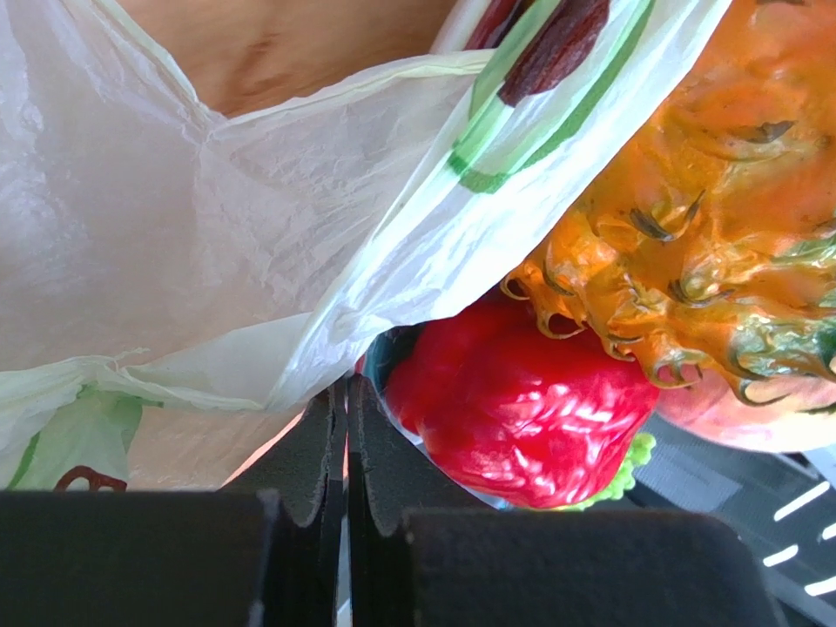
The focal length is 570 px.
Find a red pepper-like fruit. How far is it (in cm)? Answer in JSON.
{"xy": [526, 407], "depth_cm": 13.3}
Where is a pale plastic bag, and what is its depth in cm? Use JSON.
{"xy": [50, 223], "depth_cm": 9.2}
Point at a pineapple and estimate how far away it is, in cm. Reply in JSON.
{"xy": [719, 253], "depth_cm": 9.3}
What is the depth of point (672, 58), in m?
0.091
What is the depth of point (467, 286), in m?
0.119
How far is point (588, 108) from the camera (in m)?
0.097
